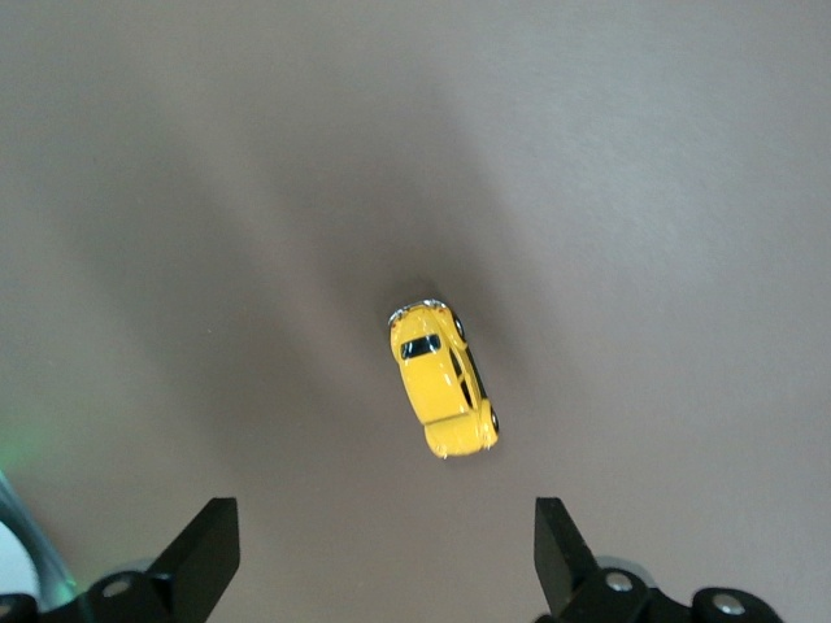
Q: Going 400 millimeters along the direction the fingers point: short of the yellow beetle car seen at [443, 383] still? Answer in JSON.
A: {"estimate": false}
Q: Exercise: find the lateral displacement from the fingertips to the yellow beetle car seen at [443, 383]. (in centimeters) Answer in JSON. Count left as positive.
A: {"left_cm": -2.5}
